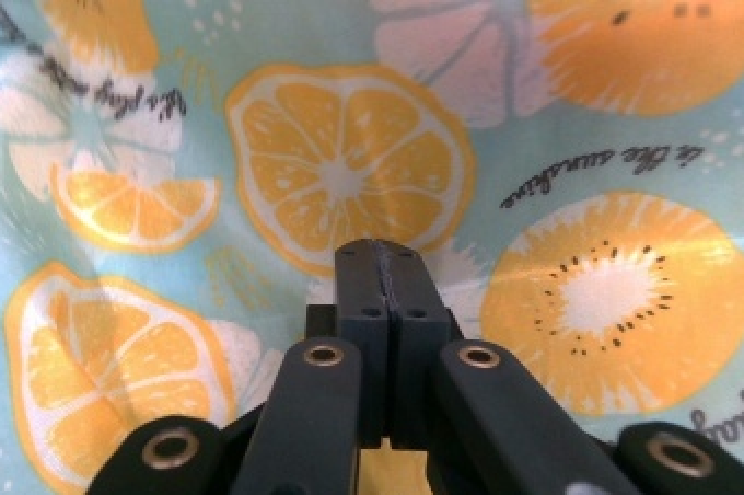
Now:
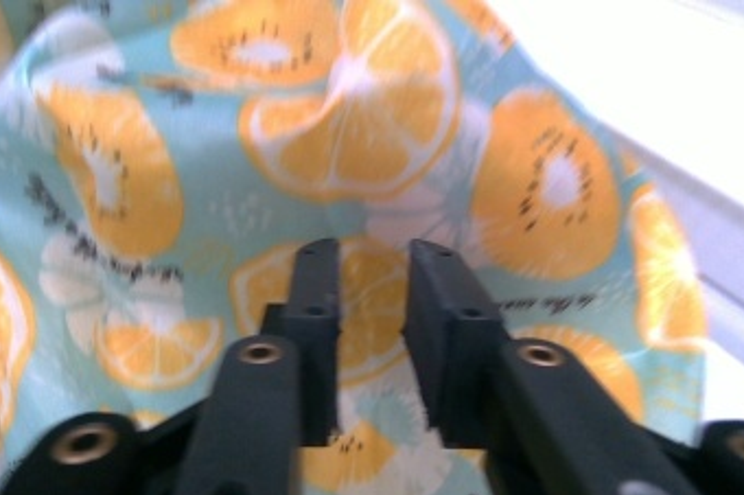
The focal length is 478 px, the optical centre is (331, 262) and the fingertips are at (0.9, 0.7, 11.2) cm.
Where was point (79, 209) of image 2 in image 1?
[45, 28]
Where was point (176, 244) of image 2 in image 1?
[158, 67]
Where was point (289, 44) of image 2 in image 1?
out of view
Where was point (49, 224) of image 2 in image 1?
[3, 44]
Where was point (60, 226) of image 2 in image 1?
[19, 46]
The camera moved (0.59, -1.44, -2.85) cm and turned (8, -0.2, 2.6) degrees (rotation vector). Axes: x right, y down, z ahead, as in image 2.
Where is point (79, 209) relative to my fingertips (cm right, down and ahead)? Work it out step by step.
Match in image 1: (45, 28)
Lens distortion: small
With the camera's turn undone = (45, 28) rotated by (-8, 0.2, -2.6) degrees = (54, 118)
Shift in y = 118 - 209 = -91 px
Pixels from centre = 118 - 262 = -144 px
Depth = (focal length * move down - pixels from centre * move ahead) / shift = (478 * (-1.44) - (-144) * (-2.85)) / (-91) = (-688.32 - 410.4) / (-91) = -1098.72 / (-91) = 12.1 cm
Right of the camera = (x - centre x) * depth / focal length = (79 - 331) * 12.1 / 478 = -6.4 cm
Down from the camera = (y - centre y) * depth / focal length = (209 - 262) * 12.1 / 478 = -1.3 cm
From the fingertips = (right, down, depth) - fingertips = (-6.4, -1.3, 12.1) - (0.9, 0.7, 11.2) = (-7.3, -2.0, 0.9) cm
Is that point where the fingertips would close? no
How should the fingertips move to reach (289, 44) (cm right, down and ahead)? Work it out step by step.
Match in image 1: out of view, so can't triangulate
Depth ≈ 12.4 cm
Right of the camera = (x - centre x) * depth / focal length = (289 - 331) * 12.4 / 478 = -1.1 cm
Down from the camera = (y - centre y) * depth / focal length = (44 - 262) * 12.4 / 478 = -5.7 cm
From the fingertips = (right, down, depth) - fingertips = (-1.1, -5.7, 12.4) - (0.9, 0.7, 11.2) = (-2.0, -6.4, 1.2) cm
Is that point where the fingertips would close? no
